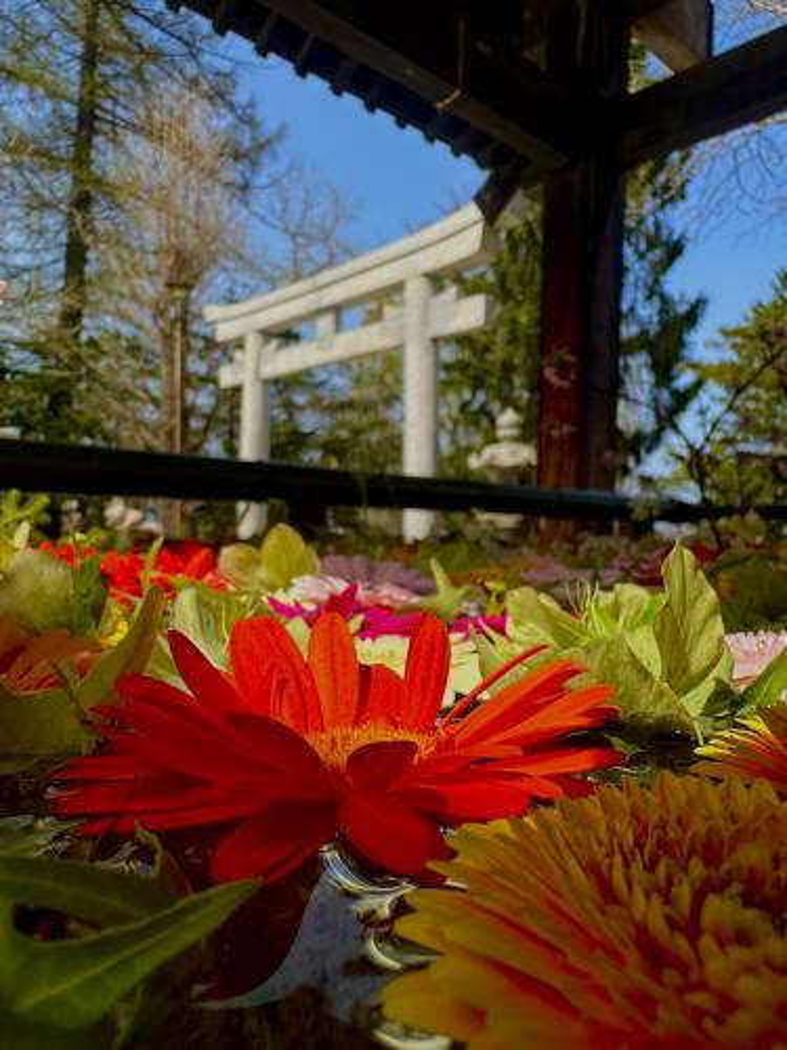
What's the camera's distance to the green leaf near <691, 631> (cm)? 37.3 centimetres from the camera.
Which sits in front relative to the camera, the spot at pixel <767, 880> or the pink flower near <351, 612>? The spot at pixel <767, 880> is in front.
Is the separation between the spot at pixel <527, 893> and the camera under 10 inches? no
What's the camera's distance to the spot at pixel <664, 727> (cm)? Approximately 37.2 centimetres.
